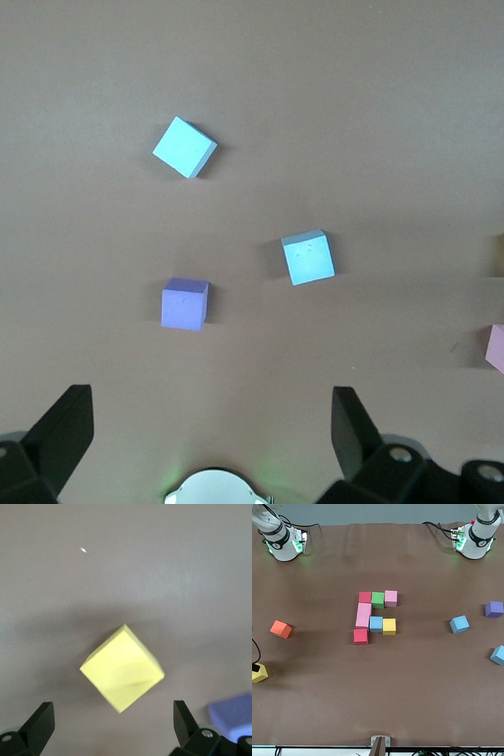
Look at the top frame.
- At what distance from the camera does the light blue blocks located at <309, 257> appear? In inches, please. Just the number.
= 22.6
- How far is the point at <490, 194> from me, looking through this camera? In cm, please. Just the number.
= 60.7
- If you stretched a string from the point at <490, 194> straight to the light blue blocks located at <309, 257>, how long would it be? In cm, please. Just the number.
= 28.7
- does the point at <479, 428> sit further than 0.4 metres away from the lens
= yep
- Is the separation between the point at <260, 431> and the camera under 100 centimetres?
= yep
